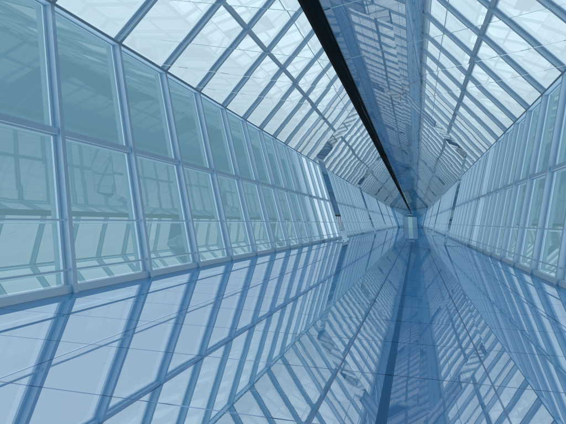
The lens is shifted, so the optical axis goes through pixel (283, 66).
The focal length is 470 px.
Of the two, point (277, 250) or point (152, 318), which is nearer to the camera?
point (152, 318)

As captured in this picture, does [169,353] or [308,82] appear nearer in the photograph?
[169,353]

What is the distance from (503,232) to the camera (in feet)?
78.1

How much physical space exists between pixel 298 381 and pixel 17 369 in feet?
6.24

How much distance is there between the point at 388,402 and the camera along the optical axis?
2.72 m

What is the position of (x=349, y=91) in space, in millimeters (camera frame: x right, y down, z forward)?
(1448, 561, 10258)

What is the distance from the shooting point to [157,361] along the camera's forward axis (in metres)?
3.39

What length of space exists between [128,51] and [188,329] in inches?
273

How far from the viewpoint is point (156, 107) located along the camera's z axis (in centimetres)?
4081

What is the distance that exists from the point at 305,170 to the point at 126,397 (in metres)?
22.3

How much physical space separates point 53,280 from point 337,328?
4337 cm

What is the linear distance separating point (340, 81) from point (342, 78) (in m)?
0.30

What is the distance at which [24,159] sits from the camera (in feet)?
148

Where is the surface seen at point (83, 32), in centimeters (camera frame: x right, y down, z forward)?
(-2092, -358, 4914)

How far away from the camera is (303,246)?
18791 millimetres

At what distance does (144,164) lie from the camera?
3804 centimetres

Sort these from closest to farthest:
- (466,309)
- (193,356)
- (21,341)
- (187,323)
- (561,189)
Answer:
(193,356) → (21,341) → (187,323) → (466,309) → (561,189)

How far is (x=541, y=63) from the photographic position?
33.1ft

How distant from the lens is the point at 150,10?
7.29m

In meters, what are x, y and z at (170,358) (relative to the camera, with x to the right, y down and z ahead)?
(-0.84, 2.18, 3.49)

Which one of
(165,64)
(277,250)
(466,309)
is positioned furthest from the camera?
(277,250)

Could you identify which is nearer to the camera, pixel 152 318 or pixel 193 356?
pixel 193 356

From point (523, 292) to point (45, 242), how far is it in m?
43.6
